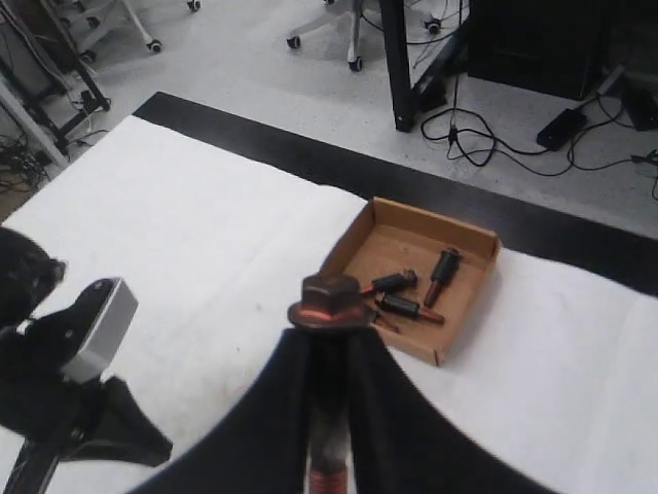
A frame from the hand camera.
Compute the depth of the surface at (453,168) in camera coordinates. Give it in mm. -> about 1628 mm
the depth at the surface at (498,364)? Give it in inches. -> about 19.5 in
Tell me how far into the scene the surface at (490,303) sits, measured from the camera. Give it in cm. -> about 53.7 cm
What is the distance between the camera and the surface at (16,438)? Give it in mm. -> about 557 mm
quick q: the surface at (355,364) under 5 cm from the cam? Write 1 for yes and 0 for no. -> 0
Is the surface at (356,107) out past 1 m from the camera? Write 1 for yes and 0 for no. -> 1
